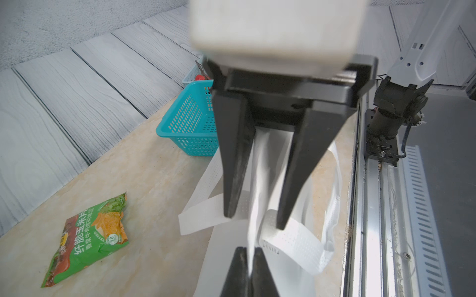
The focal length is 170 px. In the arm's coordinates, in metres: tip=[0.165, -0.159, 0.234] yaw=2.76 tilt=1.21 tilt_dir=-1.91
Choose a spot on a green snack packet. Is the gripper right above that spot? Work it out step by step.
Green snack packet: pixel (93, 236)
Spot straight below the gripper: (260, 294)
Error right in the image: about -0.307 m
Error up in the image: about 0.083 m
Image right, in the arm's axes = (cos(yaw), sin(yaw)) = (cos(2.76), sin(2.76)) = (-0.928, 0.372)
Image up, in the arm's axes = (-sin(yaw), cos(yaw)) = (-0.372, -0.928)
Move = error right * image right + error up * image up = -0.307 * (-0.928, 0.372) + 0.083 * (-0.372, -0.928) = (0.254, -0.191) m
Target = tip + move = (0.165, -0.159) + (0.254, -0.191) = (0.419, -0.350) m
Length of the move = sqrt(0.254^2 + (-0.191)^2) = 0.318 m
Lined up (within 0.02 m)? 0.318 >= 0.02, so no
